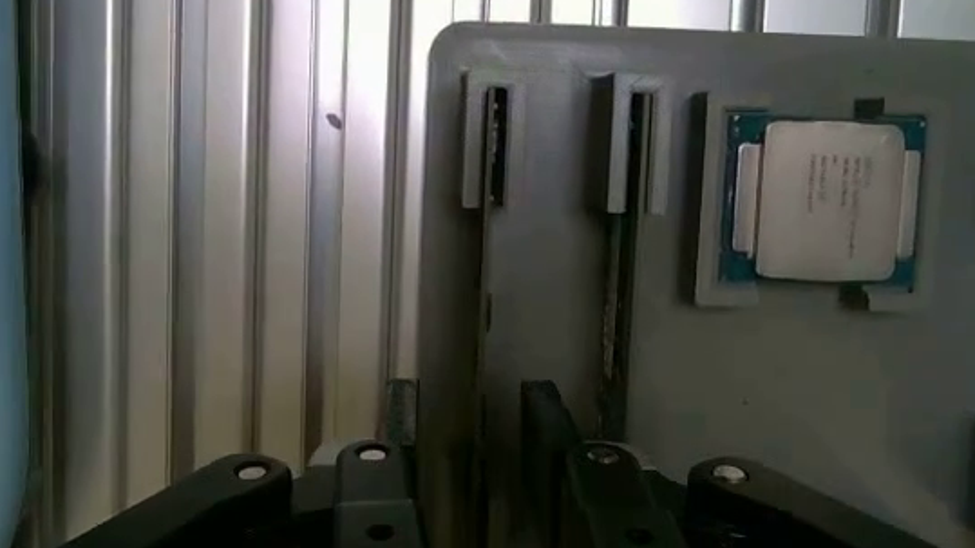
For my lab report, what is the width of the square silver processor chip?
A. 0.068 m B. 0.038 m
B.
